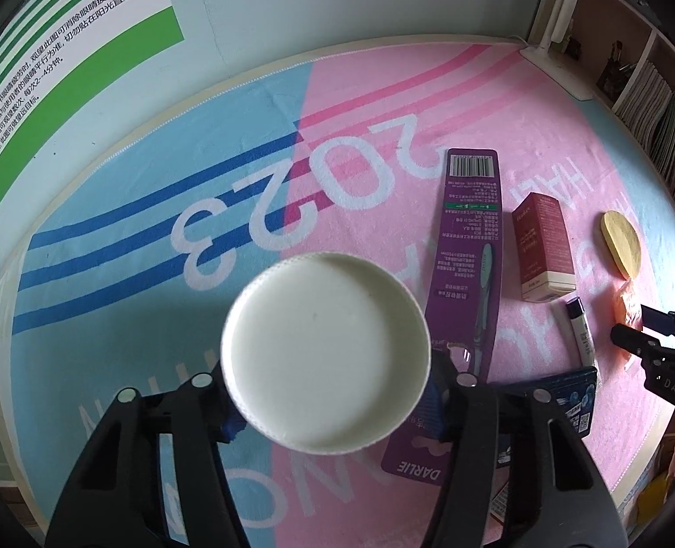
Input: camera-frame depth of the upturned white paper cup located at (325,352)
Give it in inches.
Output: 3 in
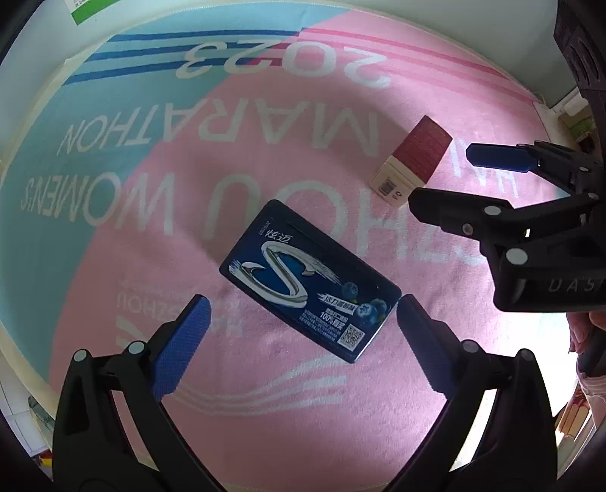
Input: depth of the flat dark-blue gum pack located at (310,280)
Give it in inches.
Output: 5 in
